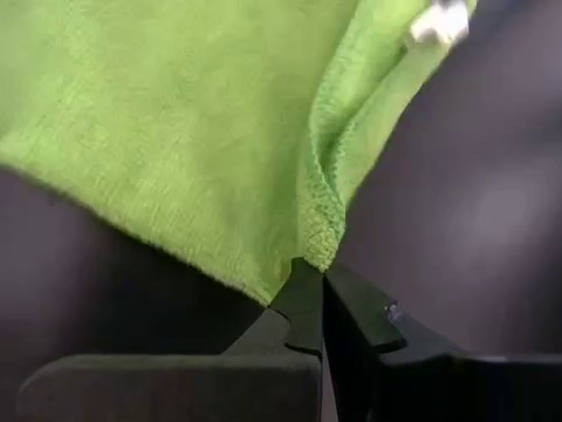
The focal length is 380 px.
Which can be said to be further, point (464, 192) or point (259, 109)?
point (464, 192)

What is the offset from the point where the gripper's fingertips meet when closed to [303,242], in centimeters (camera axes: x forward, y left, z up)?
(0.0, 0.4, 1.1)

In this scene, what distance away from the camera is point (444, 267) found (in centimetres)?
16.5

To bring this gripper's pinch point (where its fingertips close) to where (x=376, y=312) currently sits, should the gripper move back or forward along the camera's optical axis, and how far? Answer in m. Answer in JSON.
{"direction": "back", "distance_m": 0.038}

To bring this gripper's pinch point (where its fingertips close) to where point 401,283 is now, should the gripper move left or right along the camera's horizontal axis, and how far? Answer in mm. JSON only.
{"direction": "right", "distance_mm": 39}

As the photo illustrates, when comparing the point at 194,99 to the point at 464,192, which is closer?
the point at 194,99

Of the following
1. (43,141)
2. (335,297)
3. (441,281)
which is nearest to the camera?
(335,297)

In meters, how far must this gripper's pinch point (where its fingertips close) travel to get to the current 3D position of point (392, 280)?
0.06

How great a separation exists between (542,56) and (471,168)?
0.09m

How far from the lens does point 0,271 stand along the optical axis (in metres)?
0.11

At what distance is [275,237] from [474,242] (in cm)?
10.7

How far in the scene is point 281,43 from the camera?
13.9 centimetres

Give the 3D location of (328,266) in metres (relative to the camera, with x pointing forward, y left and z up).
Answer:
(0.095, -0.012, -0.014)

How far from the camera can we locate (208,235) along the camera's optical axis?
119 millimetres

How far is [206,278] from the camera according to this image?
0.12m

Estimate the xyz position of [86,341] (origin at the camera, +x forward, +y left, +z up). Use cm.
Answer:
(11.2, 5.8, -3.9)

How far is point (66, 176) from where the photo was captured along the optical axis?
0.11 meters

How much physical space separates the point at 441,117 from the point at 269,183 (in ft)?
0.33

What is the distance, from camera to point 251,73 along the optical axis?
135 mm

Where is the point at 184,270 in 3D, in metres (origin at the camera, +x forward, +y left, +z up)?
(0.123, 0.031, -0.019)

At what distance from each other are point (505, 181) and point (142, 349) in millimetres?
178

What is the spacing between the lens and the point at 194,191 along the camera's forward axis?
12.2 cm

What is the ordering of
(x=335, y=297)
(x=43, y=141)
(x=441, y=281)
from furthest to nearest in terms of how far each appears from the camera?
(x=441, y=281)
(x=43, y=141)
(x=335, y=297)

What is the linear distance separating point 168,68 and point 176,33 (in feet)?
0.04

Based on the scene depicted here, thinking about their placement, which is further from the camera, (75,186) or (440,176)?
(440,176)

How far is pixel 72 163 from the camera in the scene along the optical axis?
0.374 feet
